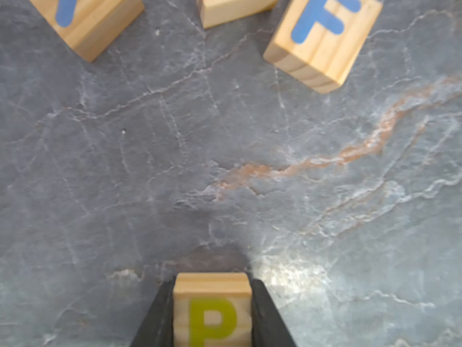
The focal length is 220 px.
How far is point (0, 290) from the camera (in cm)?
9.5
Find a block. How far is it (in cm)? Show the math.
Location: (330, 16)
Edges: (285, 11), (360, 49)
Size in the image = √((360 - 285)² + (49 - 11)²) = 84 px
Real size ≈ 3.0 cm
Depth = focal length · real size / size in the image = 220 · 3.0 / 84 = 7.9 cm
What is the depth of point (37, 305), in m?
0.096
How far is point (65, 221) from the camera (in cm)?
9.4
